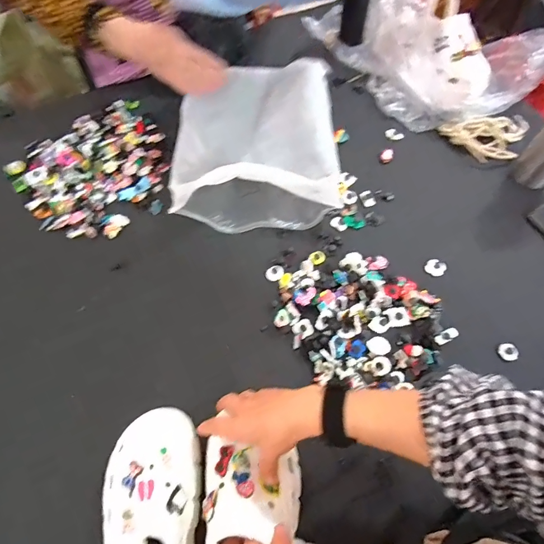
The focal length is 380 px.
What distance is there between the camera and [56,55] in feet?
3.247

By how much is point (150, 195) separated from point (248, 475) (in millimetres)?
489

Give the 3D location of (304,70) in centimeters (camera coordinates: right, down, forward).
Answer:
(5.8, -36.1, 67.5)

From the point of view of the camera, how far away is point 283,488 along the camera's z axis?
0.423 meters

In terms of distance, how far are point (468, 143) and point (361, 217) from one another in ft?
0.839

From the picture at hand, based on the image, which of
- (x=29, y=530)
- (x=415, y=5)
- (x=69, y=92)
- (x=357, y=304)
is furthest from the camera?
(x=69, y=92)

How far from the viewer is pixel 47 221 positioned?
651mm

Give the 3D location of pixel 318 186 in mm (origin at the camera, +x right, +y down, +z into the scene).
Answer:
(74, -136, 600)

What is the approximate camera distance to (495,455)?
0.266 metres

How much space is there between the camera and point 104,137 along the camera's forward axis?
2.354ft

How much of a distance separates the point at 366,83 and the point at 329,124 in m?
0.192

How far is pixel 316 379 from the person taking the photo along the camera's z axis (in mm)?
541

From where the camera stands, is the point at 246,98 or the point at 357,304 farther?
the point at 246,98

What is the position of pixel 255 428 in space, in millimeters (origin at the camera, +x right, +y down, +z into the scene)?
(-17, 159, 383)

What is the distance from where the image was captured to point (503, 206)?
656mm

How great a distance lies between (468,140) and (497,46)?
0.220m

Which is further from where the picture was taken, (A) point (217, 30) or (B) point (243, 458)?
(A) point (217, 30)

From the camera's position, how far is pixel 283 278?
0.612 meters

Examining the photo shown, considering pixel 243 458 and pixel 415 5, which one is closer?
pixel 243 458

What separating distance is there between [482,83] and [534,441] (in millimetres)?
668

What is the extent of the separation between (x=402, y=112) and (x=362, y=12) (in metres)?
0.234

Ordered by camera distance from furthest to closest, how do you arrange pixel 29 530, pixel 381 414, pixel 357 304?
pixel 29 530
pixel 357 304
pixel 381 414

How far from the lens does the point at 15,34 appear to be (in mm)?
950
